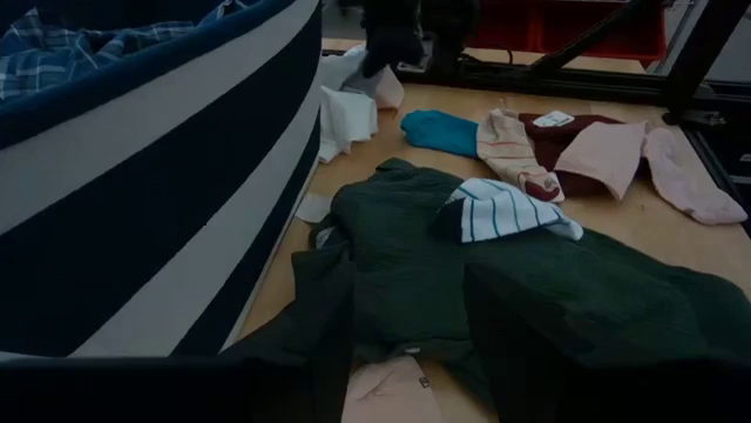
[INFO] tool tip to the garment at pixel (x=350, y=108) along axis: 0.410m
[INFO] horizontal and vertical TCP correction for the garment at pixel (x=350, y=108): 0.048m left / 0.018m up
